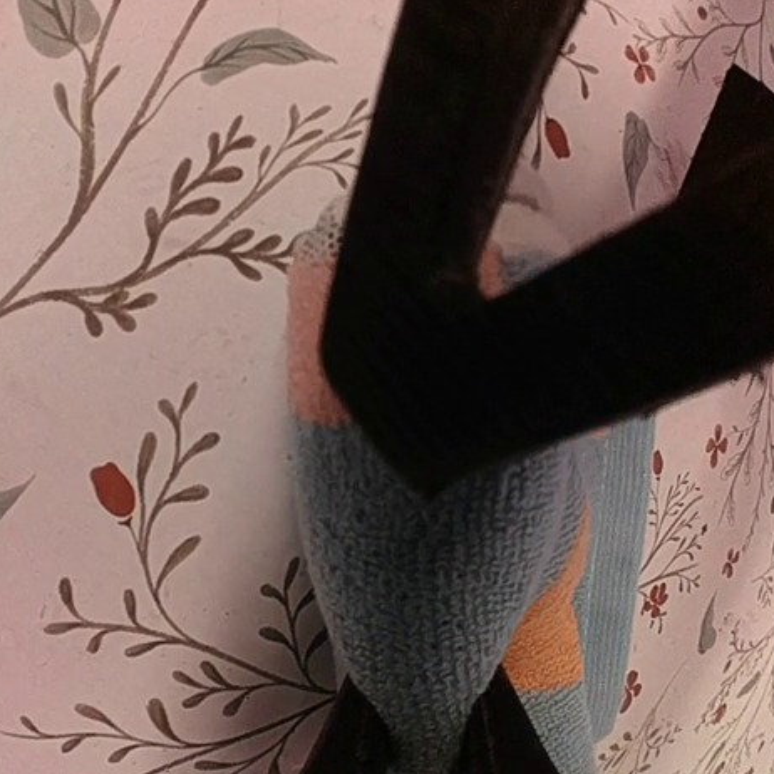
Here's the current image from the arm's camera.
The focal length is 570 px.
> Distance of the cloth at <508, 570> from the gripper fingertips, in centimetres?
3.8 cm
